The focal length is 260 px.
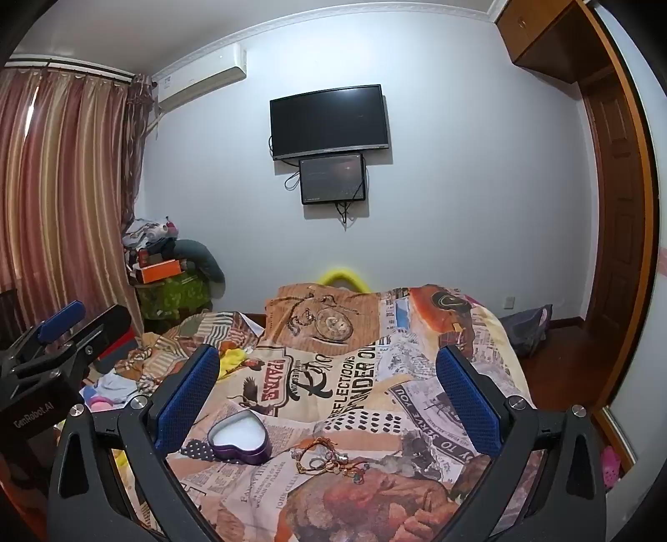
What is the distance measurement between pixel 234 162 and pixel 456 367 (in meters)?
1.886

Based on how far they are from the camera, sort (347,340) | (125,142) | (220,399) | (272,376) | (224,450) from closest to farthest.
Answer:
(224,450) < (220,399) < (272,376) < (347,340) < (125,142)

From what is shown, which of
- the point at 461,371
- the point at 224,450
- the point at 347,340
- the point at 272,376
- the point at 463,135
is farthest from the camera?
the point at 463,135

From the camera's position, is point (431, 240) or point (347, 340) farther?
point (431, 240)

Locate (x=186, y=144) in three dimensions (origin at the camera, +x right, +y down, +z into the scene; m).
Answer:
(-1.119, -1.054, 1.659)

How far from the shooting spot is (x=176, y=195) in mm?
1786

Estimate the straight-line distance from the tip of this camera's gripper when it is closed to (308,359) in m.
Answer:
0.610

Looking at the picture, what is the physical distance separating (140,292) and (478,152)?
8.194 ft

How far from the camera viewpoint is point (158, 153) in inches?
67.97

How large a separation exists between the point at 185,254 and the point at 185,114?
47.50 inches

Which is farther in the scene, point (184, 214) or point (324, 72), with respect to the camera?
point (184, 214)

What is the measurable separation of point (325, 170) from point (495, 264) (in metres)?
1.263

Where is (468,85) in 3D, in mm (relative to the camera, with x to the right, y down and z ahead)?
(951, -1266, 1158)

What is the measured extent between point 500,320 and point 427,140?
49.43 inches

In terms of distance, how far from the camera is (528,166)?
121.0 centimetres

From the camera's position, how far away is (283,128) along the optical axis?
1.434 meters

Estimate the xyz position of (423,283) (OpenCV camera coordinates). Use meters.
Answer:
(0.641, 0.048, 1.595)

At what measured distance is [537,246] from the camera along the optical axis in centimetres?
133.8

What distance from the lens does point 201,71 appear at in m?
1.325

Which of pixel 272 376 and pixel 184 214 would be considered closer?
pixel 272 376

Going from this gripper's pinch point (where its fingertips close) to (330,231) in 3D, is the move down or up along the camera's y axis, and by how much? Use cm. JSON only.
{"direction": "up", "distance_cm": 32.0}

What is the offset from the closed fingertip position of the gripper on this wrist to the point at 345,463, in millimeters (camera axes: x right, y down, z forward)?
(26, 209, 142)

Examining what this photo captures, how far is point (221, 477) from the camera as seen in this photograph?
265 mm

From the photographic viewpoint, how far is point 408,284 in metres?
1.618

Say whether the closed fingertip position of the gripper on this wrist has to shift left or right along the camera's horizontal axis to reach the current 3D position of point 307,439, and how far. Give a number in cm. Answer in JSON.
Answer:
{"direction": "left", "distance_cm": 2.8}

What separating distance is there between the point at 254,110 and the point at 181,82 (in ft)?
2.492

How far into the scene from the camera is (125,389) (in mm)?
631
